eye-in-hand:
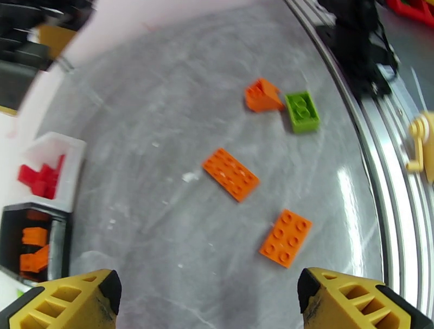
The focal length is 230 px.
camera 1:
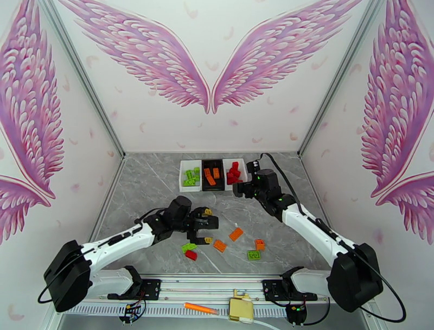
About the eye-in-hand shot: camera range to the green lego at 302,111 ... 242 mm
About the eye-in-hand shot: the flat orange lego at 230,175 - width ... 32 mm
